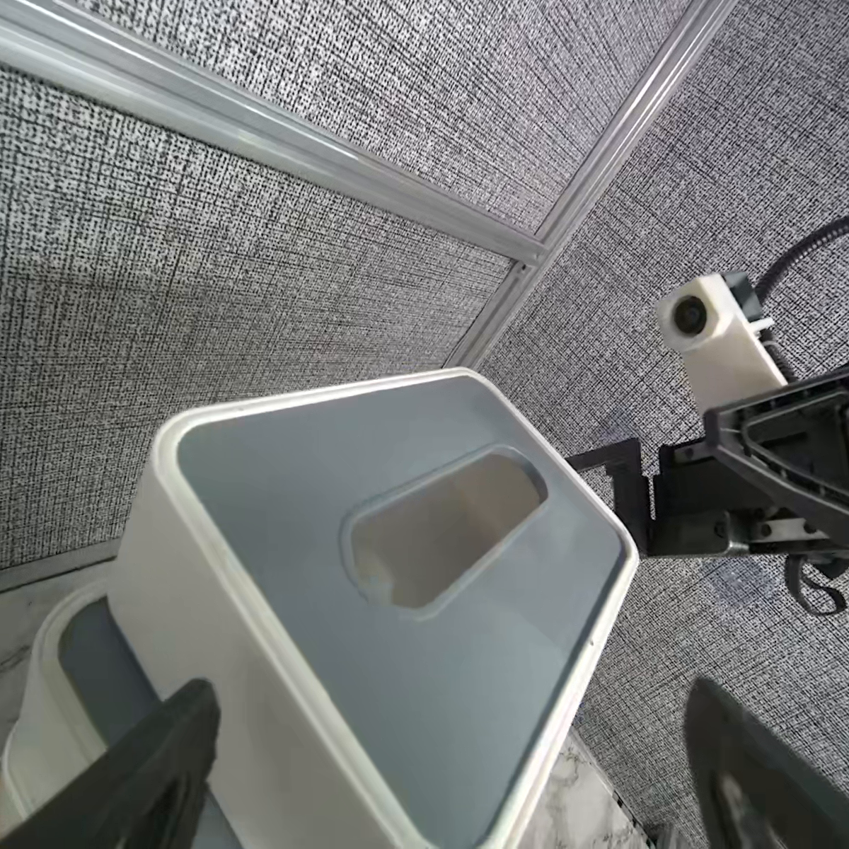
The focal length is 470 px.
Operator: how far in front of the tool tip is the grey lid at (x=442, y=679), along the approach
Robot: 1.7 cm
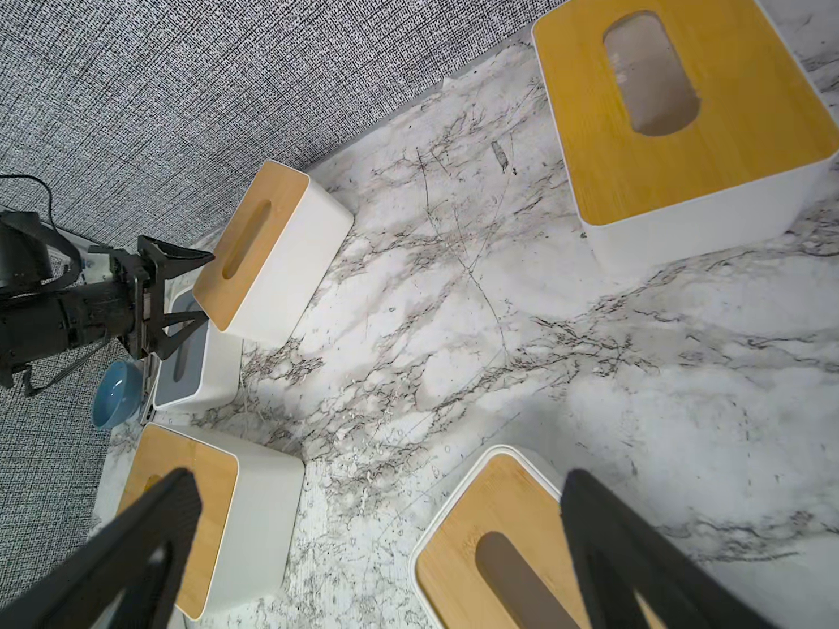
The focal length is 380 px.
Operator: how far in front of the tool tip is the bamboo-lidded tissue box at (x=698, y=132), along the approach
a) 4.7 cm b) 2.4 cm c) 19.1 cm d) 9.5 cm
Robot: c
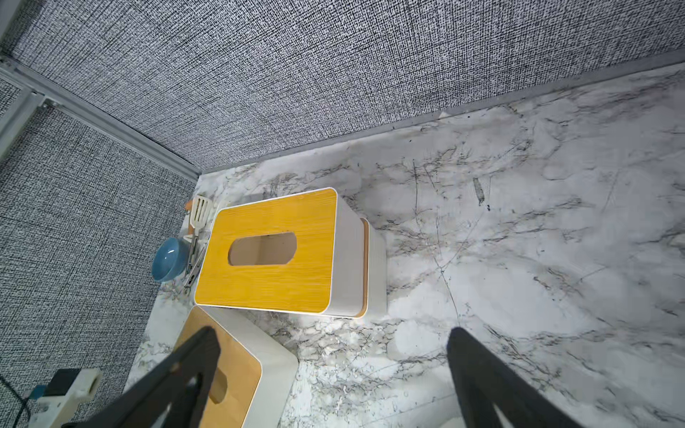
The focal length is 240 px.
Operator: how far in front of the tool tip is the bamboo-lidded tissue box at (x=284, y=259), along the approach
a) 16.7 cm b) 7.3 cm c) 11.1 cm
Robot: a
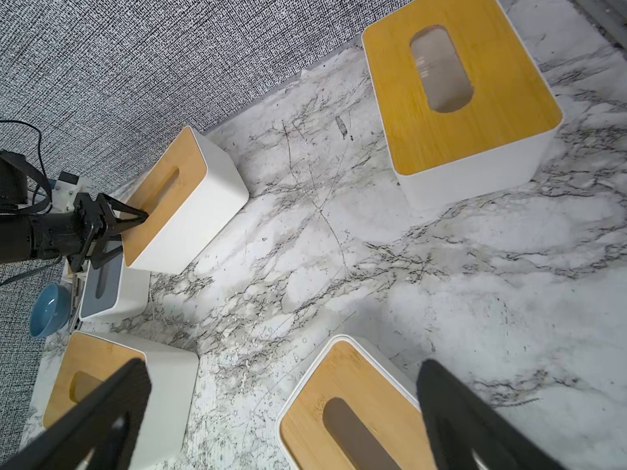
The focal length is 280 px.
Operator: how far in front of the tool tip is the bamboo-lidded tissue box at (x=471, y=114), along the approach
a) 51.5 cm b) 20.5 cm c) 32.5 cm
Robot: b
